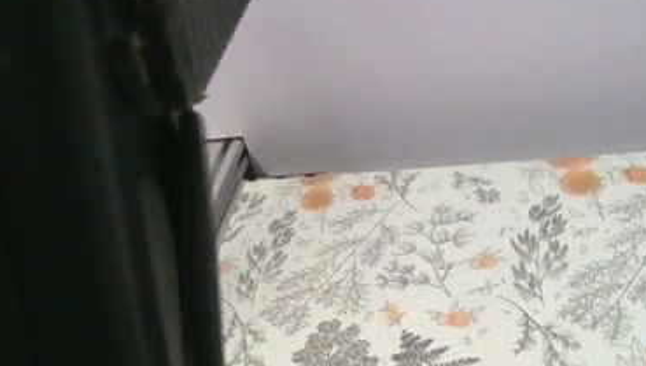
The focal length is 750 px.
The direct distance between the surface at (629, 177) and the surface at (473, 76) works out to 15.0 centimeters.
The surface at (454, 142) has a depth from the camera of 72.1 centimeters.
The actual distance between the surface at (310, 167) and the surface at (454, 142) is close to 14.1 centimeters.
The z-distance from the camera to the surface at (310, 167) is 77.1 centimeters.
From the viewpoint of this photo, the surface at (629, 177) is 60.4 centimeters away.
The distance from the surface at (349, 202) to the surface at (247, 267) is 10.4 centimeters.
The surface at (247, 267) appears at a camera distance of 61.0 centimeters.
